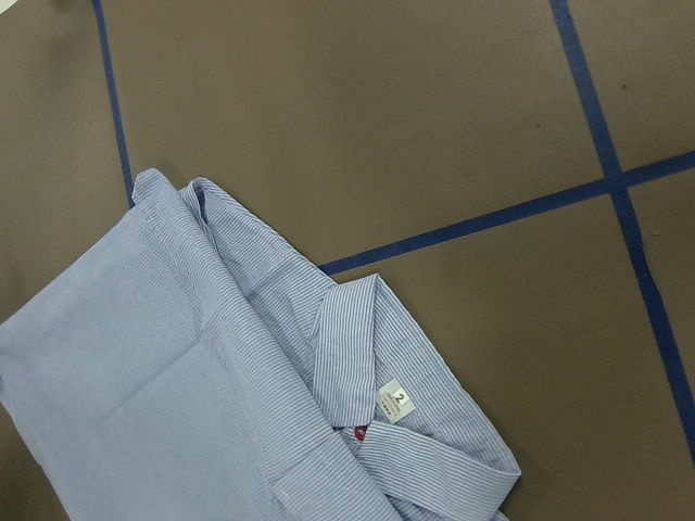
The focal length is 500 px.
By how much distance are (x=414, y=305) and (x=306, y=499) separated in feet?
0.542

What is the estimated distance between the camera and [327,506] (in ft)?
1.201

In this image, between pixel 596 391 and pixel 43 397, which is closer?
pixel 596 391

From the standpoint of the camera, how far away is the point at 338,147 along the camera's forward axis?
1.280ft

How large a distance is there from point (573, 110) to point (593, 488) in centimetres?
24.1

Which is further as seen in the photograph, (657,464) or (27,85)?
(27,85)

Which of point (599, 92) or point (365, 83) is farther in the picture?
point (365, 83)

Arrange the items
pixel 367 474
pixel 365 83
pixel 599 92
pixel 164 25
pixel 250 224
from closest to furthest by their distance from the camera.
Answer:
pixel 599 92, pixel 367 474, pixel 365 83, pixel 250 224, pixel 164 25

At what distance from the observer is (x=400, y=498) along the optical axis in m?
0.349

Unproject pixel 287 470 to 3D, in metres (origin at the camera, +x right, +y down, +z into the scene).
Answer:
(-0.047, 0.162, 0.383)

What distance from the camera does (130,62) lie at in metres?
0.488

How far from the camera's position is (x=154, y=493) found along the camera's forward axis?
44.1 centimetres

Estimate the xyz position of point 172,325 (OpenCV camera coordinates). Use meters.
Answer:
(-0.156, 0.059, 0.445)

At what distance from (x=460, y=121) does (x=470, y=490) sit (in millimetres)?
251

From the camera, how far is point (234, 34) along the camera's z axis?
440 millimetres

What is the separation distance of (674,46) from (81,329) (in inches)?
20.99

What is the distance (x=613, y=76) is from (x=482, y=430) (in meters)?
0.244

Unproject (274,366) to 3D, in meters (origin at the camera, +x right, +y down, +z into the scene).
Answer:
(-0.058, 0.084, 0.393)

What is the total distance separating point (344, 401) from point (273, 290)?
0.343ft

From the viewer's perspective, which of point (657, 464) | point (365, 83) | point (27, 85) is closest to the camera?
point (657, 464)

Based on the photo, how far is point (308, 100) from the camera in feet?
1.320

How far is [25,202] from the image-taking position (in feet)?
1.769

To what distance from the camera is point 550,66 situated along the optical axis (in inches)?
13.15
